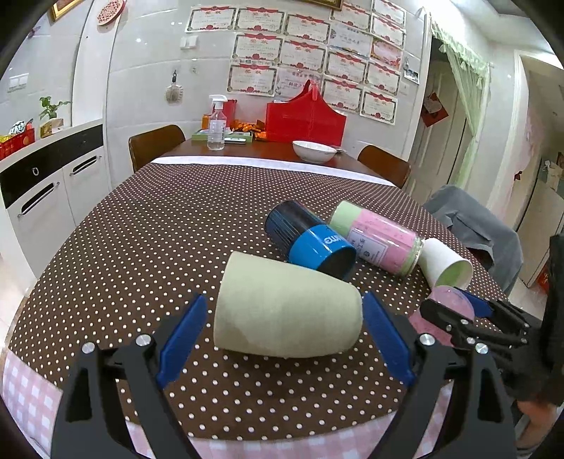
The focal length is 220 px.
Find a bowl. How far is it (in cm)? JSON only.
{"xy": [312, 152], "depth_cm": 71.0}
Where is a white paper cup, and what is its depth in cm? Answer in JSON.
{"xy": [443, 267], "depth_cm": 22.3}
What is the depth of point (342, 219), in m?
0.285
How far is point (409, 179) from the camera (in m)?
2.151
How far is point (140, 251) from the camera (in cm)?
24.4
